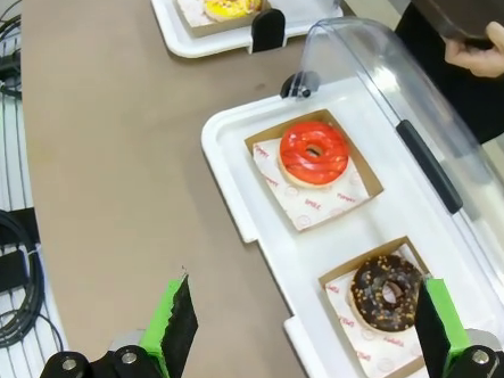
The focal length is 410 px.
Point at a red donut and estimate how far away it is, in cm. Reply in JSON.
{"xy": [314, 150], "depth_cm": 54.1}
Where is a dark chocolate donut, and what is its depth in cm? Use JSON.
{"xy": [388, 270], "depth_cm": 45.8}
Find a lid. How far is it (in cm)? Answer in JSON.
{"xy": [349, 50], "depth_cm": 41.5}
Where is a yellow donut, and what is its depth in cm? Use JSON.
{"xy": [229, 0], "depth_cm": 64.7}
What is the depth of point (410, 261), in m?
0.48
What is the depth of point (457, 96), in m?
0.80
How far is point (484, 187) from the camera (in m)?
0.37
